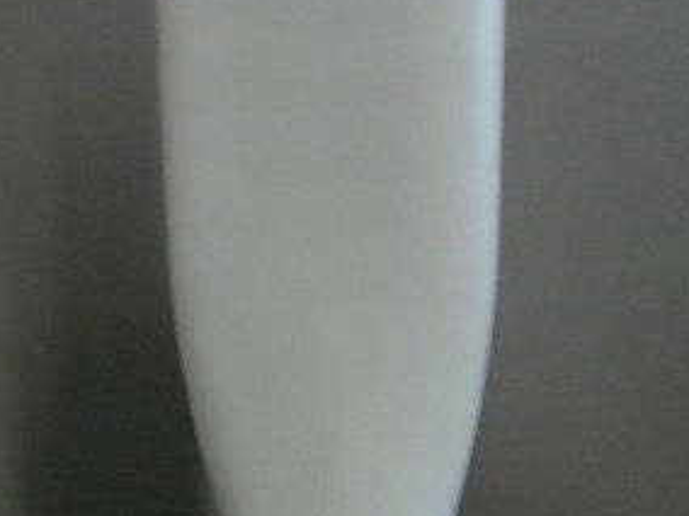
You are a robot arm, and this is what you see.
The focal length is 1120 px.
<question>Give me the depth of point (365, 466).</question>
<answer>Around 4.8 inches.</answer>
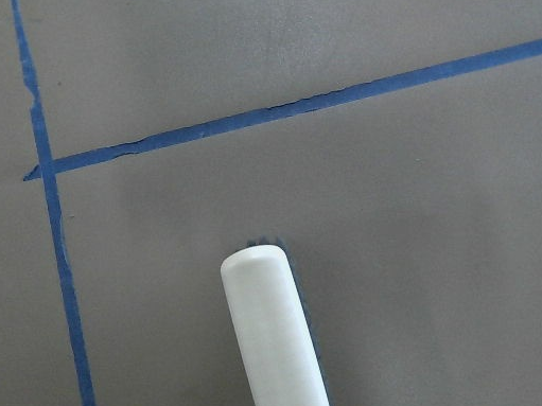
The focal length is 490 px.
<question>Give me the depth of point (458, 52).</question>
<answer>Around 12.8 inches.</answer>
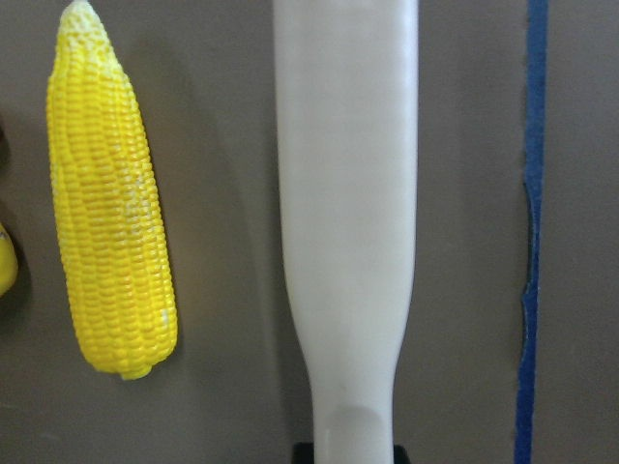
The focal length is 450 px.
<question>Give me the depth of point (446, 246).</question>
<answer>Around 9.8 inches.</answer>
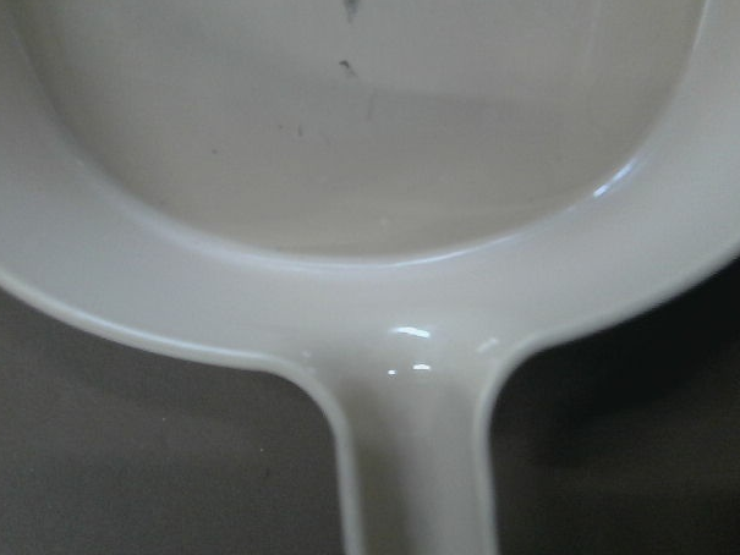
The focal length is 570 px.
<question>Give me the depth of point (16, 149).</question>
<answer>Around 6.0 inches.</answer>
